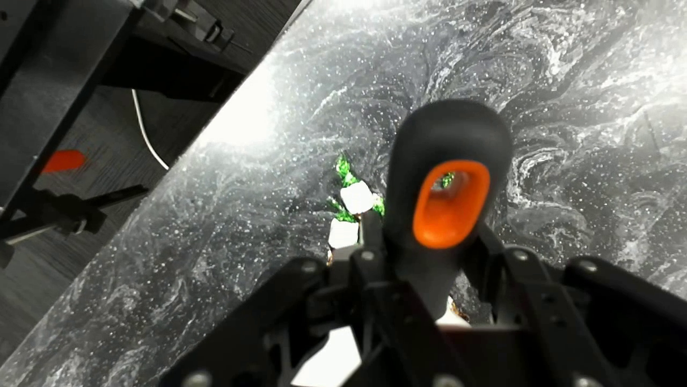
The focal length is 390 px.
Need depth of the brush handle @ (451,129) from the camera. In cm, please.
11.2 centimeters.

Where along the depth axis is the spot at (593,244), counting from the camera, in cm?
31.1 centimeters.

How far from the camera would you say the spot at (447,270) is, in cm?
15.1 centimeters.

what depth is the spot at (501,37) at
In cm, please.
28.4 centimeters.

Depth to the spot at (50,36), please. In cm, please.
27.2 centimeters.

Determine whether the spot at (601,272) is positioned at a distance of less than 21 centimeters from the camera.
Yes.

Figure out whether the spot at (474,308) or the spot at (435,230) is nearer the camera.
The spot at (435,230).

